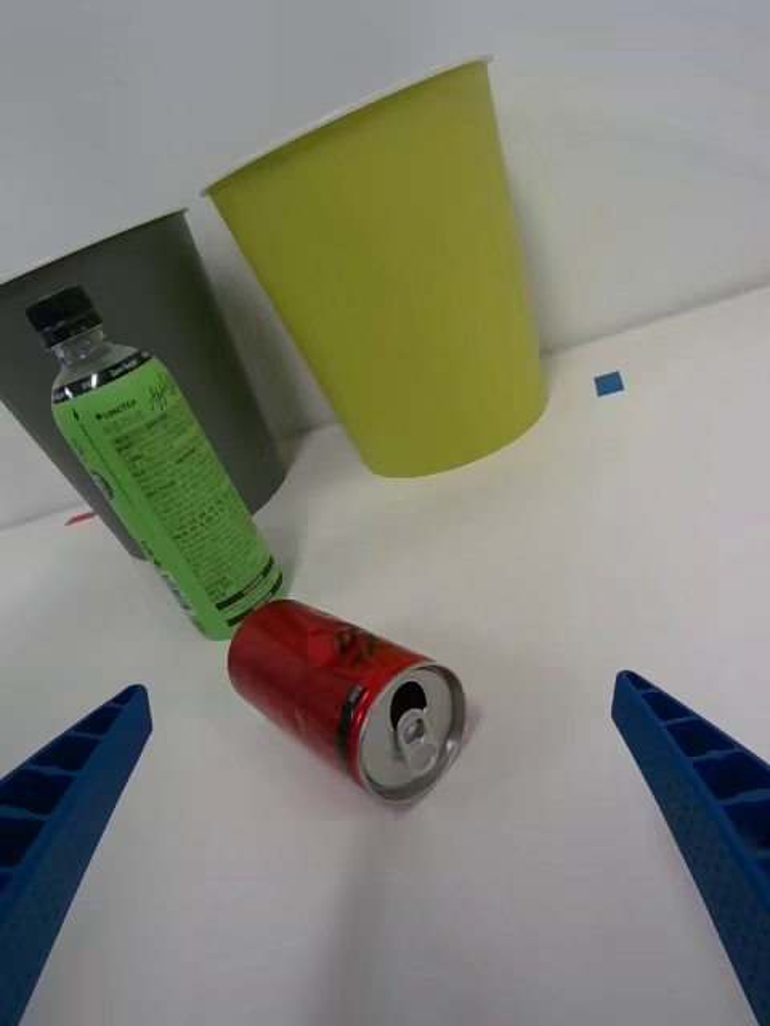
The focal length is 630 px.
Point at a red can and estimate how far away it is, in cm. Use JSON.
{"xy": [344, 693], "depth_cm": 22.5}
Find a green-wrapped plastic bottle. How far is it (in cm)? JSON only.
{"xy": [153, 473], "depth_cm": 32.6}
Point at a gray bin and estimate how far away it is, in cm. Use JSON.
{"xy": [190, 321], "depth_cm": 46.0}
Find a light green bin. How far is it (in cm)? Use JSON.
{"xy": [403, 276], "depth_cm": 38.3}
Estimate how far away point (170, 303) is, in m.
0.445
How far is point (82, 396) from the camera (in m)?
0.309
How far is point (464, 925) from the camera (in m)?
0.193
